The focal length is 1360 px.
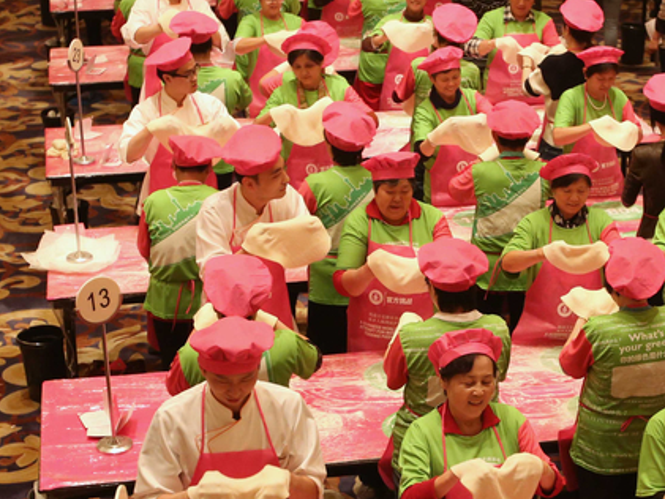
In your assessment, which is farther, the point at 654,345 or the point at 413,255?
the point at 413,255

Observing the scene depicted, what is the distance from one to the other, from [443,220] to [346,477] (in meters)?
1.42

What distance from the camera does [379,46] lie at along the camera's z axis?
28.5 ft

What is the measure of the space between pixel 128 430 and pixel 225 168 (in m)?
2.26

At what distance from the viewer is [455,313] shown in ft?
15.5

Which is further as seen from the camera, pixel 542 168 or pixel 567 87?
pixel 567 87

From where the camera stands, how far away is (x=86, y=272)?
631 cm

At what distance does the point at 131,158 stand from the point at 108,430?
1940 millimetres

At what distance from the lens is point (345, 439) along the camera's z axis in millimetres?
5178

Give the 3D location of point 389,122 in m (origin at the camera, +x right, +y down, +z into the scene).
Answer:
(0.34, -0.76, 8.14)

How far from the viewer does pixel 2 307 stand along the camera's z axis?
8.32 metres

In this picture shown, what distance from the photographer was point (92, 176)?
7544 mm

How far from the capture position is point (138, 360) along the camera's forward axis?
24.8ft

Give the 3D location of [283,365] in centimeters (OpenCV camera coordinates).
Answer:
(-17, 41, 483)

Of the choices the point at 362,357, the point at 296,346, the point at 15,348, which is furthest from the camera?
the point at 15,348

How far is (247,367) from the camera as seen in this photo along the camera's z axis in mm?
4047

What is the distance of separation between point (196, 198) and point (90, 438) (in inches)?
45.6

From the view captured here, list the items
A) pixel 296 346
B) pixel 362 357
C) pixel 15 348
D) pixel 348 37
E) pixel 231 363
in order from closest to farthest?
pixel 231 363 → pixel 296 346 → pixel 362 357 → pixel 15 348 → pixel 348 37

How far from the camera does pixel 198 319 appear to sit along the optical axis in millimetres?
4810

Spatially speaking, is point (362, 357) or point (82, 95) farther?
point (82, 95)

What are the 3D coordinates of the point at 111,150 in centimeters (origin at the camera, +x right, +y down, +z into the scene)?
(-123, -55, 785)

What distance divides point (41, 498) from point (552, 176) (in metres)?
2.45

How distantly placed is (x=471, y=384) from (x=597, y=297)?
43.2 inches
